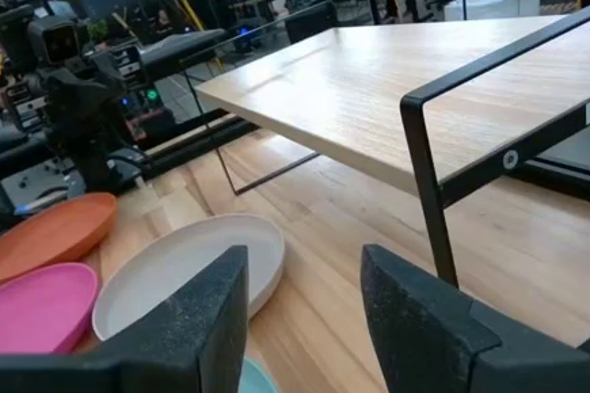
measured depth of the teal plate near [261, 392]:
11.0 inches
the teal plate near [261, 392] sideways correction:
0.6 inches to the left
the teal plate near [261, 392] vertical offset from gripper line, tool frame:
6.6 inches down
